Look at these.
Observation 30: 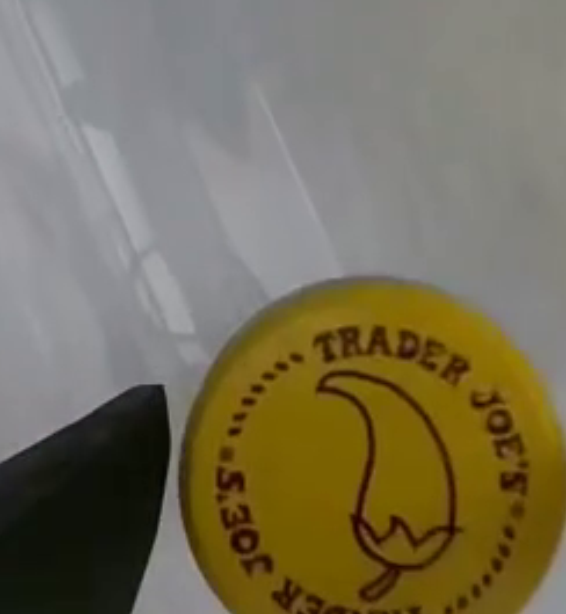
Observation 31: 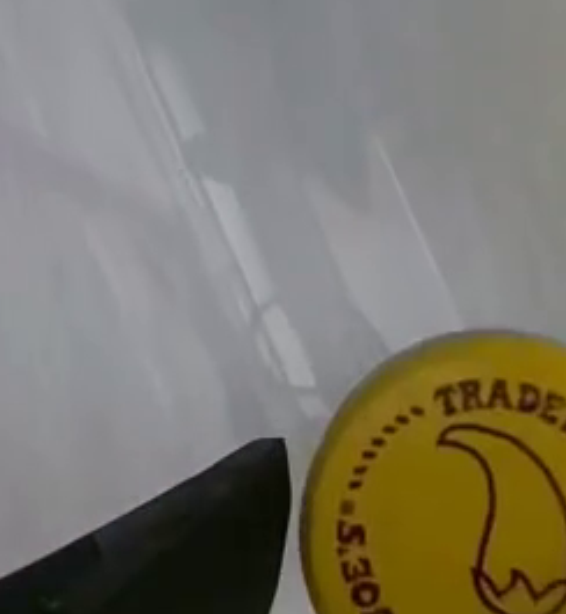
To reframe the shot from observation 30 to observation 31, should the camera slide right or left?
left
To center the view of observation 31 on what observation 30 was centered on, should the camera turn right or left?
right
